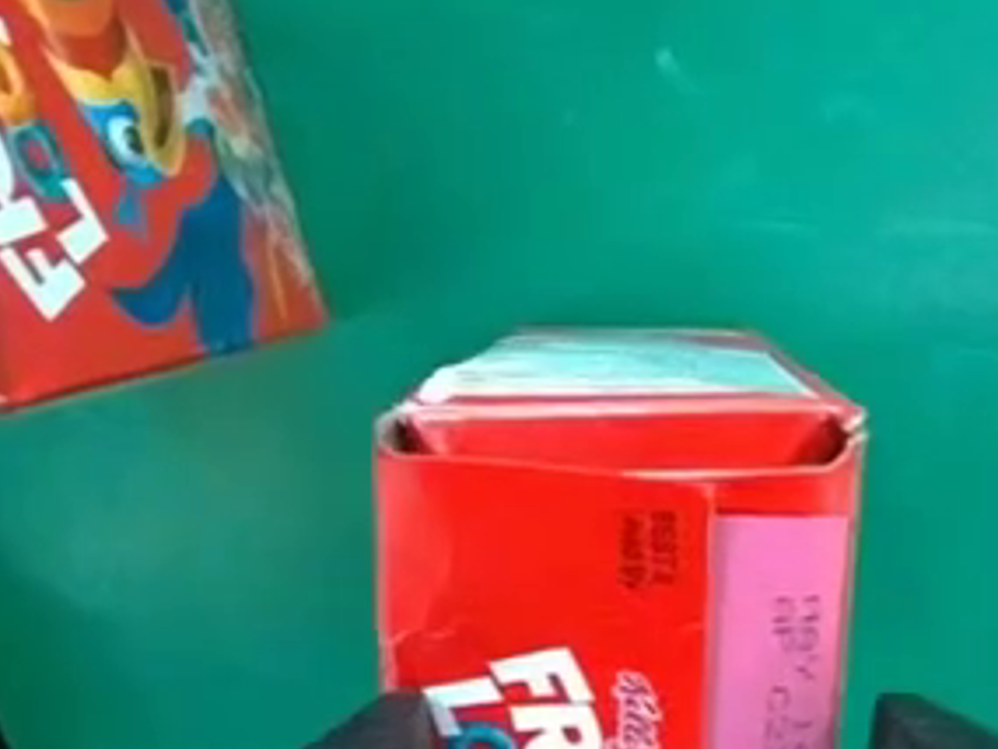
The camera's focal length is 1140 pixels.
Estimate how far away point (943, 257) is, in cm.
20.7
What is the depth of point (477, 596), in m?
0.10
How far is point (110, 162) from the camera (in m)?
0.14
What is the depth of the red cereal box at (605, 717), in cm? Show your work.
True size ≈ 3.6 cm
Edges: (431, 704), (836, 736)
Size in the image = √((836 - 431)² + (736 - 704)²) = 406 px
Depth = focal length · true size / size in the image = 1140 · 3.6 / 406 = 10.1 cm
